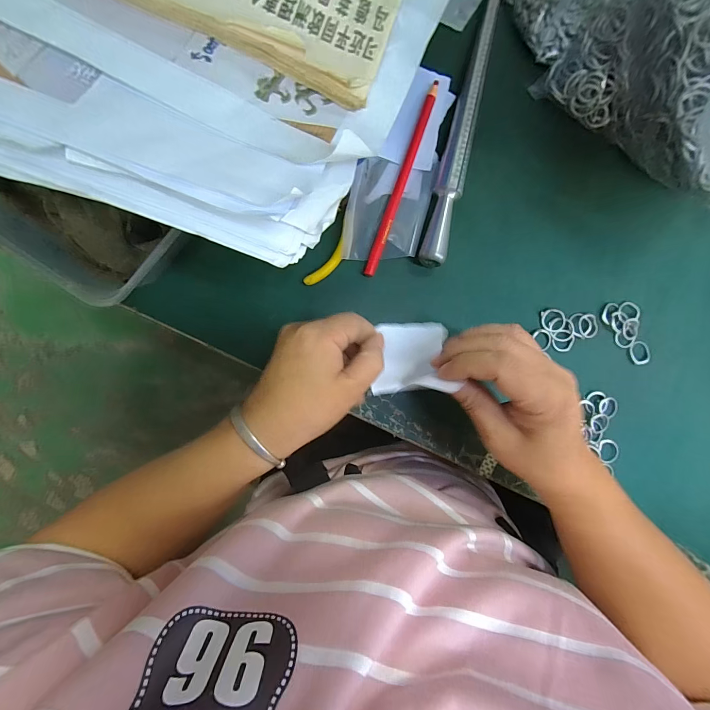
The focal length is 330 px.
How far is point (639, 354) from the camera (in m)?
0.318
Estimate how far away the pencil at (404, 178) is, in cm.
27.7
